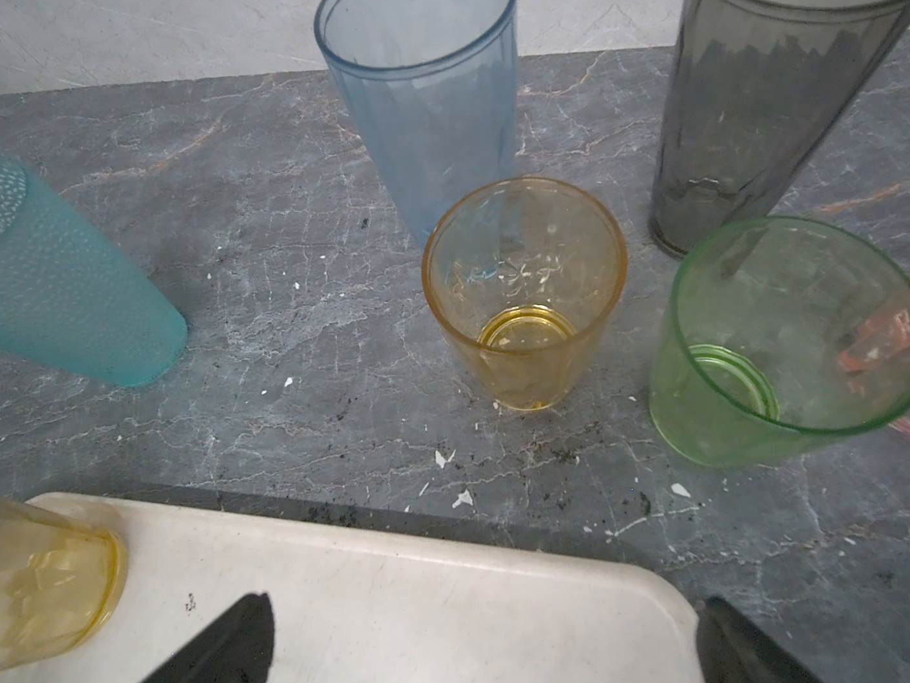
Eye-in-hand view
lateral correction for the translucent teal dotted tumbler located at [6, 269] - 216 mm left
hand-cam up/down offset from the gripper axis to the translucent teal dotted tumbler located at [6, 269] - 39 mm up
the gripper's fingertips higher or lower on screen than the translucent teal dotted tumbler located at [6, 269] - lower
